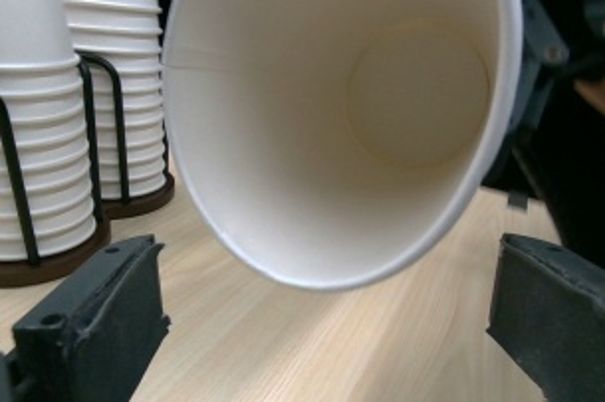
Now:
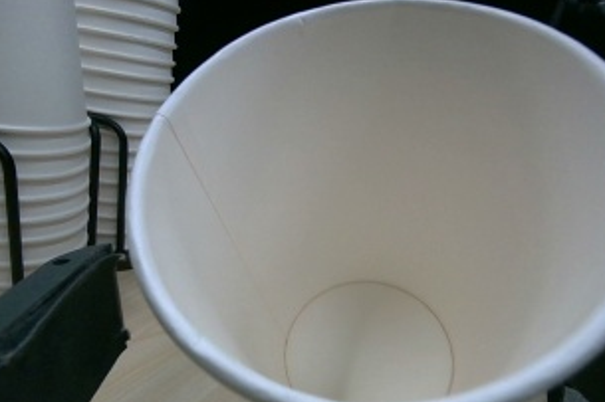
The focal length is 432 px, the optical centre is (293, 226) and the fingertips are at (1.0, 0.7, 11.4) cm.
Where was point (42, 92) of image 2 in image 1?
[24, 24]
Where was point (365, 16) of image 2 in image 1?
out of view
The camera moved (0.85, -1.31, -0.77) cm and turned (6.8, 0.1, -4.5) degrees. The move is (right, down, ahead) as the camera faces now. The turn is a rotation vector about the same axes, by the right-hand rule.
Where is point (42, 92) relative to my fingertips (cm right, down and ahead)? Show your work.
Same point in image 1: (24, 24)
Lens distortion: small
Corrected for the turn = (24, 24) rotated by (-6.8, -0.1, 4.5) degrees = (50, 64)
Parallax in y = 64 - 92 = -28 px
Pixels from centre = 64 - 226 = -162 px
Depth = (focal length · move down - pixels from centre · move ahead) / parallax = (432 · (-1.31) - (-162) · (-0.77)) / (-28) = (-565.92 - 124.74) / (-28) = -690.66 / (-28) = 24.7 cm
Right of the camera ≈ -14.5 cm
Down from the camera ≈ -7.8 cm
From the fingertips = (right, down, depth) - fingertips = (-14.5, -7.8, 24.7) - (1.0, 0.7, 11.4) = (-15.5, -8.5, 13.3) cm
Between the fingers? no
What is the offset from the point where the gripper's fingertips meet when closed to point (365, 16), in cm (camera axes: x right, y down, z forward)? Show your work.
Same point in image 1: out of view, so can't triangulate
Depth by eye ≈ 8.5 cm
Right of the camera = (x - centre x) · depth / focal length = (365 - 293) · 8.5 / 432 = 1.4 cm
Down from the camera = (y - centre y) · depth / focal length = (16 - 226) · 8.5 / 432 = -4.1 cm
From the fingertips = (right, down, depth) - fingertips = (1.4, -4.1, 8.5) - (1.0, 0.7, 11.4) = (0.4, -4.8, -2.9) cm
Between the fingers? no
